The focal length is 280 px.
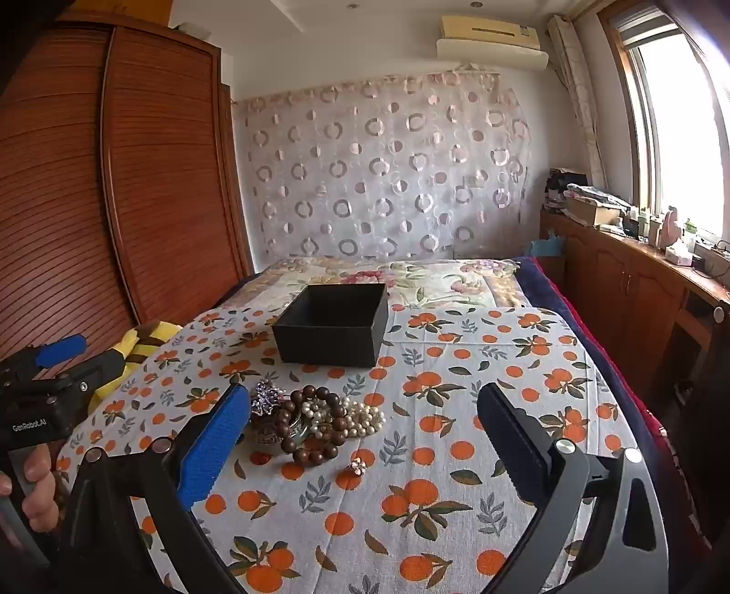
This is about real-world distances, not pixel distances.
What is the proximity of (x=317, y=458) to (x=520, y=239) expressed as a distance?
2278 millimetres

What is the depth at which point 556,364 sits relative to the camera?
11.25 inches

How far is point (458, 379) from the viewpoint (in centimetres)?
29.8

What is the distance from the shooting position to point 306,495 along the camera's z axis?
188 millimetres

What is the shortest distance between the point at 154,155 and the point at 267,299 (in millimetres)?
799

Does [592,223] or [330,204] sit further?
[330,204]

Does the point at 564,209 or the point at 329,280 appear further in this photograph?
the point at 564,209

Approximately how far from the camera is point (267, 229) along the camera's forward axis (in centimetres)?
229.9

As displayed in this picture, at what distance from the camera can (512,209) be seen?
1.872 m

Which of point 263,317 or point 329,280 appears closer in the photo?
point 263,317

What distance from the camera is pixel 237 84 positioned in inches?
67.31

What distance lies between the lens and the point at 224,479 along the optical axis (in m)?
0.199

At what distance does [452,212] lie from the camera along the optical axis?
2.012 metres

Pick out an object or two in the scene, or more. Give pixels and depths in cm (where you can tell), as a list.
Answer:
- black box (333, 325)
- pearl strand (361, 416)
- brown wooden bead bracelet (315, 430)
- orange-print cloth (456, 434): 23.0 cm
- sparkly hair ornament (269, 398): 27.4 cm

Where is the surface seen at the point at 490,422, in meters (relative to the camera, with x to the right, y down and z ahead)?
(0.047, 0.042, 0.091)

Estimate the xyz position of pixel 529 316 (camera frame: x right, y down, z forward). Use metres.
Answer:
(0.262, 0.013, 0.391)

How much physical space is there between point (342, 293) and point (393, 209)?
1.828m

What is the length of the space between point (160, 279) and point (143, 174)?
42.1 centimetres
